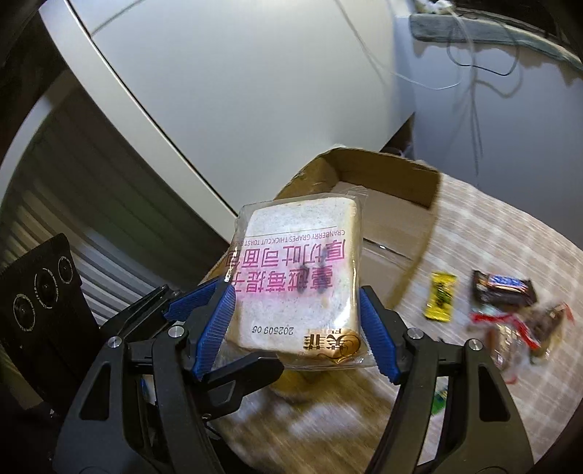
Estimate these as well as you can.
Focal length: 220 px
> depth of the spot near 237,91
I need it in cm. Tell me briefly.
Somewhere near 26.3cm.
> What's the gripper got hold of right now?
a clear-wrapped package with pink lettering
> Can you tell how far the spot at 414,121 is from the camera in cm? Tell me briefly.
The depth is 61.4cm.
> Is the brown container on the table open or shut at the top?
open
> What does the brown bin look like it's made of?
It looks like plain brown cardboard.
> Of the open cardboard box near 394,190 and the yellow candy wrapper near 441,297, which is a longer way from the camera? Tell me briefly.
The open cardboard box sits farther back.
